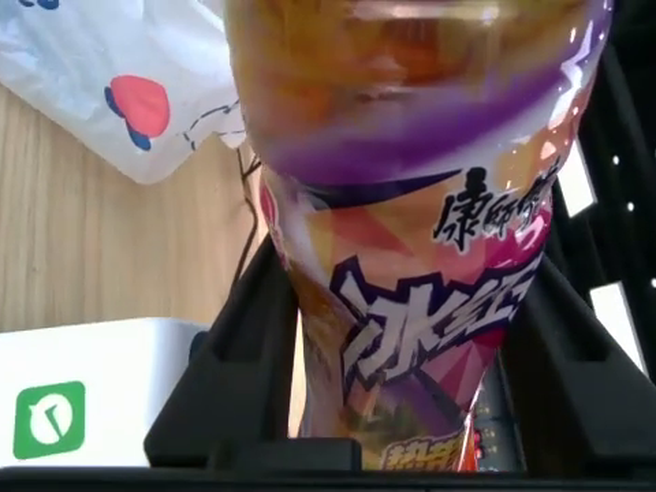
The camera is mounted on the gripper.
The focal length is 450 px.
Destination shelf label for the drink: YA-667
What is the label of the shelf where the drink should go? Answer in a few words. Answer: Shelf YA-667
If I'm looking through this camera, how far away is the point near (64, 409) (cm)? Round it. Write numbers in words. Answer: Twelve centimetres
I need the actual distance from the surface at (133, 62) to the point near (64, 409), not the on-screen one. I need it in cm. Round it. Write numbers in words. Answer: Thirteen centimetres
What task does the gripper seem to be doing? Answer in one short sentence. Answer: It seems to be gripping a drink bottle to pick it up or move it.
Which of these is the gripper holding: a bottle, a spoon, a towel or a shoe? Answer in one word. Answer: Bottle
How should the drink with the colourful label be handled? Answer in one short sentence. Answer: Grip it firmly enough not to slip, but without squeezing so hard that the plastic crumples.
